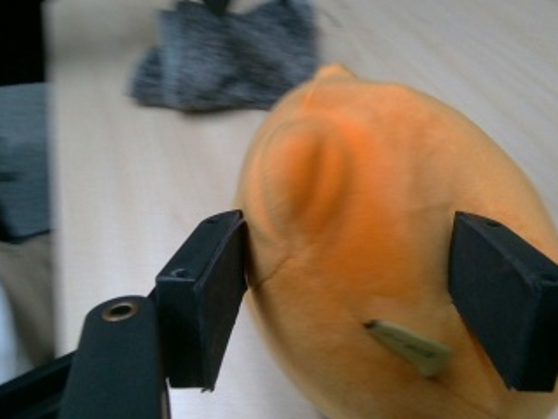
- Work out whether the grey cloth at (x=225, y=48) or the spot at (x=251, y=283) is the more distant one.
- the grey cloth at (x=225, y=48)
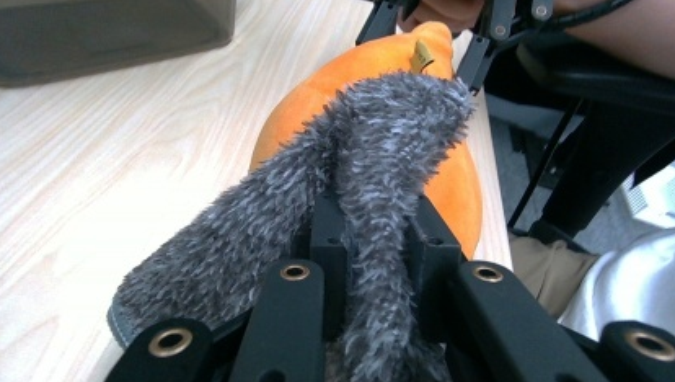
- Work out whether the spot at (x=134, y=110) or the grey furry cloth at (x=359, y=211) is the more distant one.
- the spot at (x=134, y=110)
